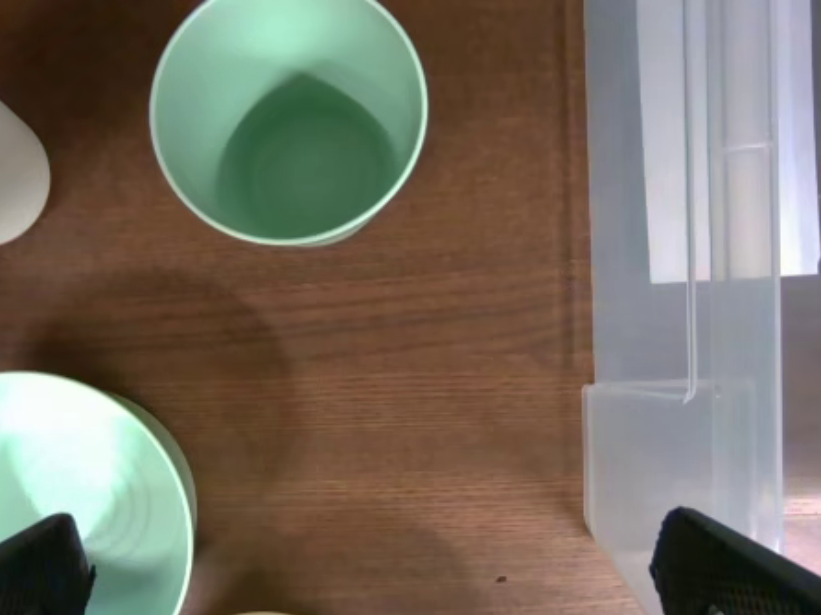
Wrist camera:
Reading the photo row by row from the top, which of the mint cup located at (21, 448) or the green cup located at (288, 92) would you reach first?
the green cup
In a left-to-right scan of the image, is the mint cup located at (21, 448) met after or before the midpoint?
before
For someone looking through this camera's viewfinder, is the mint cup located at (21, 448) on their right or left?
left
